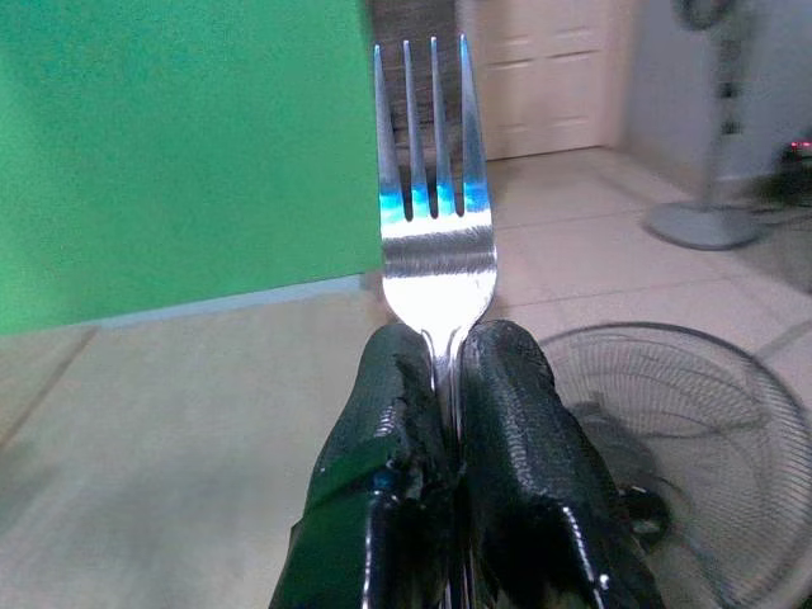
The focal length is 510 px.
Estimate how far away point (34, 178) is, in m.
0.390
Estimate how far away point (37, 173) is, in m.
0.388
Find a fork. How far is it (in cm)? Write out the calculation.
Location: (438, 254)
Opposite edges: (383, 254), (495, 249)
Span in the image = √((495 − 383)² + (254 − 249)²) = 112 px
Real span ≈ 2.4 cm
Distance from the camera = focal length × real span / span in the image = 510 × 2.4 / 112 = 10.9 cm
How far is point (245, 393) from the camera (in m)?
0.342
